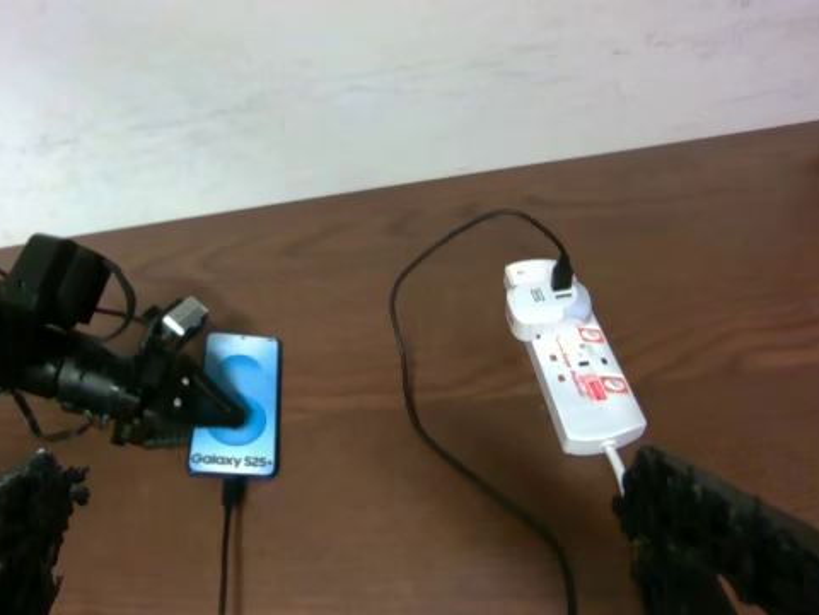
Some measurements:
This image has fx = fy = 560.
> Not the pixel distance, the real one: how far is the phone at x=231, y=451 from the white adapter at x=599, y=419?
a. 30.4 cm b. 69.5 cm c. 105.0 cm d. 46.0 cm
a
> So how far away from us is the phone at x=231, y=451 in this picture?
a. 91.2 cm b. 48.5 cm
b
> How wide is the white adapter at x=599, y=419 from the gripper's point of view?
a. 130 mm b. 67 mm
b
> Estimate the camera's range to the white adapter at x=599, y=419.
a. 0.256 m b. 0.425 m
b
